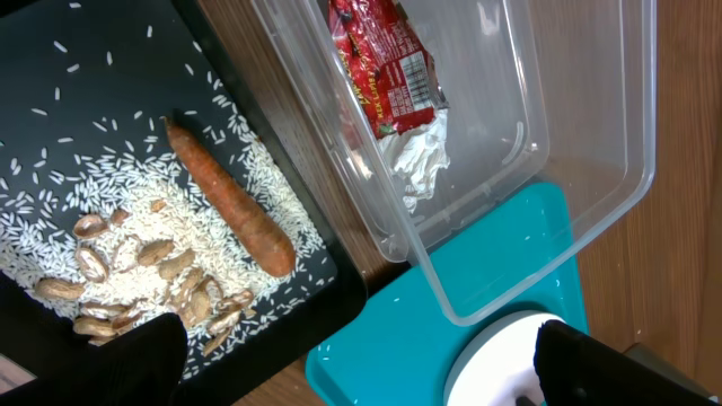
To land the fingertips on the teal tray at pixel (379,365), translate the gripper 1.8 centimeters right, 23.4 centimeters down and 18.6 centimeters forward.
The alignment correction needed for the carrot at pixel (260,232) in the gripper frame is 6.8 centimeters left and 5.2 centimeters down.
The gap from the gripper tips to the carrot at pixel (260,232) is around 16.4 centimeters.
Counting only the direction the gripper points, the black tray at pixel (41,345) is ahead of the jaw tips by 9.3 centimeters.
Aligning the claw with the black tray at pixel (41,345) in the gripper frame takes 20.0 centimeters left and 10.7 centimeters down.
